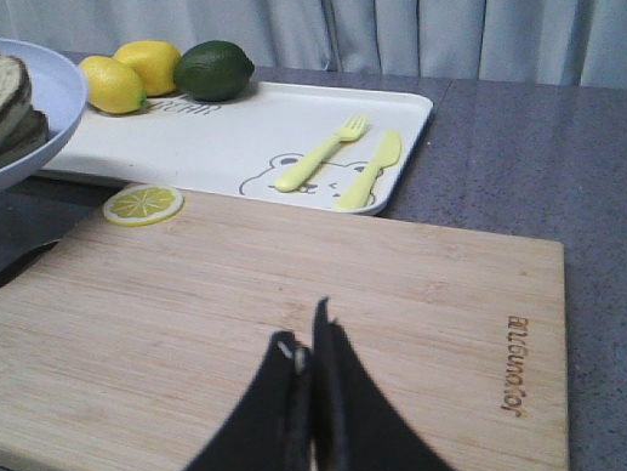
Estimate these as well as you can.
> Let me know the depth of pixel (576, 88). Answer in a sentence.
The range from the camera to pixel (576, 88) is 675 millimeters.
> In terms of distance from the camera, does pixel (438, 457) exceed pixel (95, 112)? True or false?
false
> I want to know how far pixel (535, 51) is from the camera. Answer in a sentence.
The photo places pixel (535, 51) at a depth of 687 millimeters.
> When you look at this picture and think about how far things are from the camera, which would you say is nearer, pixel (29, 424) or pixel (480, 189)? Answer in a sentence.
Looking at pixel (29, 424) and pixel (480, 189), the camera sits closer to pixel (29, 424).
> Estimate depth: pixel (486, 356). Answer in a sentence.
Measured from the camera, pixel (486, 356) is 307 millimeters away.
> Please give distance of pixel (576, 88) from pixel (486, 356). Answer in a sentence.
Going straight from pixel (576, 88) to pixel (486, 356) covers 479 millimeters.
